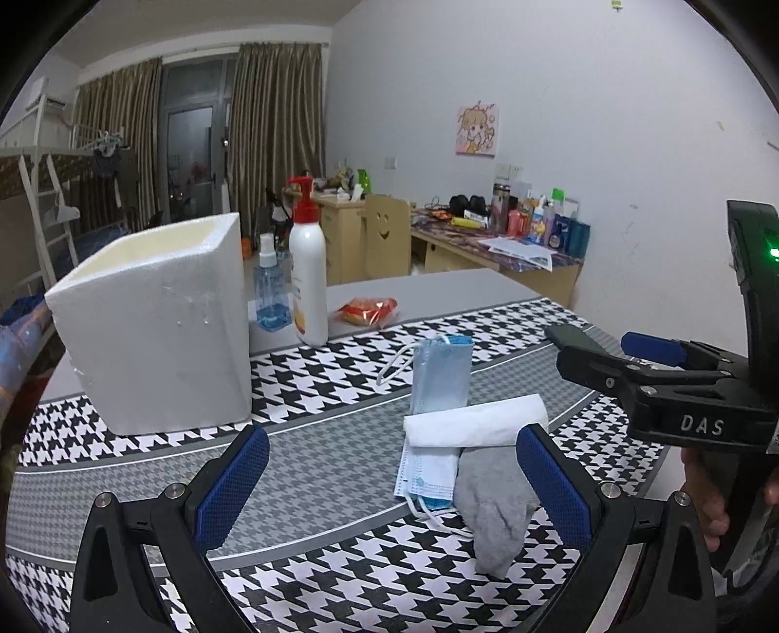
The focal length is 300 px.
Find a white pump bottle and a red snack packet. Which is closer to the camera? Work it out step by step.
White pump bottle: pixel (308, 273), depth: about 31.0 cm
Red snack packet: pixel (368, 311), depth: about 40.3 cm
Compare the depths: 31.0 < 40.3
Answer: white pump bottle
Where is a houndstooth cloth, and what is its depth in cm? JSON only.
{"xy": [311, 467], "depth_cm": 21.7}
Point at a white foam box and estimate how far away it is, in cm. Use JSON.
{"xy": [155, 325], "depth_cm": 16.9}
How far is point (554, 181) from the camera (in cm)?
102.2
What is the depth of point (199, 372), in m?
0.203
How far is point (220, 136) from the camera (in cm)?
252.8
